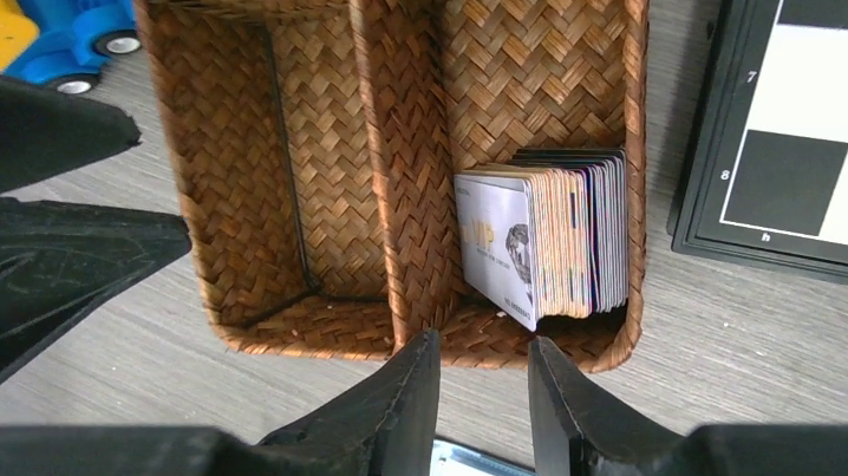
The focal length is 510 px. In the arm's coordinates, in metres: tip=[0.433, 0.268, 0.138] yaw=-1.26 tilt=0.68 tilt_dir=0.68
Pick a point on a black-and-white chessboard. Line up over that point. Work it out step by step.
Black-and-white chessboard: pixel (835, 186)
Where the gripper would land: (522, 296)
Gap right in the image ≈ 0.111 m
Gap up in the image ≈ 0.043 m
Image right, in the arm's axes = (cos(yaw), sin(yaw)) = (cos(-1.26), sin(-1.26)) = (0.306, -0.952)
Image up, in the arm's axes = (-sin(yaw), cos(yaw)) = (0.952, 0.306)
Move = gap right × image right + gap up × image up = 0.111 × (0.306, -0.952) + 0.043 × (0.952, 0.306) = (0.075, -0.093) m
Goal = tip + move = (0.433, 0.268) + (0.075, -0.093) = (0.508, 0.175) m
Distance to move = √(0.075² + (-0.093)²) = 0.119 m
Already lined up (within 0.02 m)? 0.119 ≥ 0.02, so no
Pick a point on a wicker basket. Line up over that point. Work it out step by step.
Wicker basket: pixel (334, 100)
Where the gripper would land: (522, 296)
Gap right in the image ≈ -0.119 m
Gap up in the image ≈ 0.079 m
Image right, in the arm's axes = (cos(yaw), sin(yaw)) = (cos(-1.26), sin(-1.26)) = (0.306, -0.952)
Image up, in the arm's axes = (-sin(yaw), cos(yaw)) = (0.952, 0.306)
Move = gap right × image right + gap up × image up = -0.119 × (0.306, -0.952) + 0.079 × (0.952, 0.306) = (0.039, 0.137) m
Goal = tip + move = (0.433, 0.268) + (0.039, 0.137) = (0.472, 0.405) m
Distance to move = √(0.039² + 0.137²) = 0.142 m
Already lined up (within 0.02 m)? 0.142 ≥ 0.02, so no
